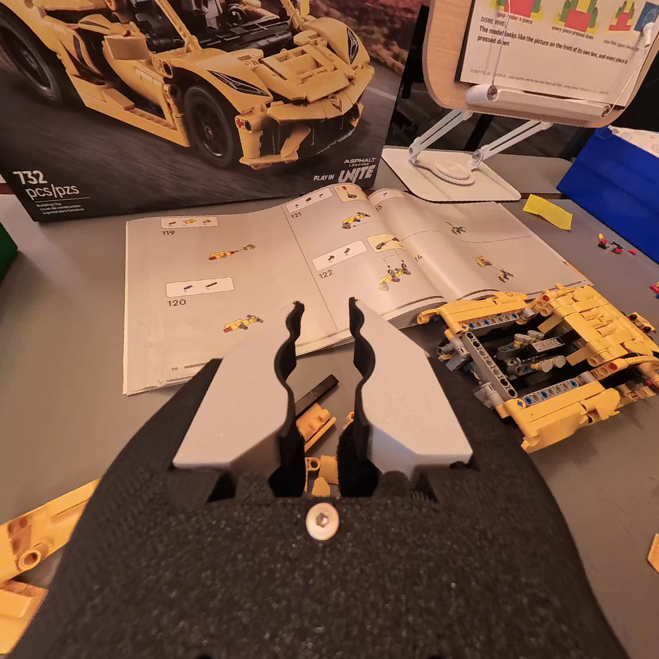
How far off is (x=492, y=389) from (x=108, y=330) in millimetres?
284

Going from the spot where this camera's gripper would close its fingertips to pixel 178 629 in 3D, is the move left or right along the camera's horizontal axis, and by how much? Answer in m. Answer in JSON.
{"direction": "left", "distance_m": 0.021}

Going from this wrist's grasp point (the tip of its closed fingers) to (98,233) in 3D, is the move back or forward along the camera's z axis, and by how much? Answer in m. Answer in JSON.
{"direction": "forward", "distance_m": 0.109}

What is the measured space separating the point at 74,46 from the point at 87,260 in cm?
14.9

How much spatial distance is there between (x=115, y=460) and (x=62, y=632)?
3.0 cm

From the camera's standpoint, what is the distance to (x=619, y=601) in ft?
0.546

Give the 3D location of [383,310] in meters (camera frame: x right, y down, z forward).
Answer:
(0.046, -0.016, 0.236)

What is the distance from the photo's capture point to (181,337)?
0.210 meters

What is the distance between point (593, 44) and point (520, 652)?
0.551 metres

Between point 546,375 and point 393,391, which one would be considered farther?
point 546,375

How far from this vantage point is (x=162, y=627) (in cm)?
3.9

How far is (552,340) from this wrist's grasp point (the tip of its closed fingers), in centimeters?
19.1

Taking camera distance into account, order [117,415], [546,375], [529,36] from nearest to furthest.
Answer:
[117,415]
[546,375]
[529,36]

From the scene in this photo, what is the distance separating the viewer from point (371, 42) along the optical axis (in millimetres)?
271

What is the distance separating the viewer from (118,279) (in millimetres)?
236

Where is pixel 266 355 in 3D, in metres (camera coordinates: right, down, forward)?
(-0.021, 0.009, 0.095)

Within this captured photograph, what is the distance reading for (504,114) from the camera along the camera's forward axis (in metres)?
0.340

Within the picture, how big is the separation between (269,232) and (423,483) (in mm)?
289

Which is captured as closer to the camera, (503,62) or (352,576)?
(352,576)

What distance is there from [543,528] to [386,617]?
1.38 inches

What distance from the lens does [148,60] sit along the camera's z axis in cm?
21.1

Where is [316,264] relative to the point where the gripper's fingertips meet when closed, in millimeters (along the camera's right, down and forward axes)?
(-13, -50, 119)

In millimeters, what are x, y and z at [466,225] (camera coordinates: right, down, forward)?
(195, -147, 393)

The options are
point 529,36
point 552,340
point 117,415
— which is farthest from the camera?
point 529,36

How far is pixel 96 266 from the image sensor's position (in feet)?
0.787

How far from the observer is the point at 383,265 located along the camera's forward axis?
259 millimetres
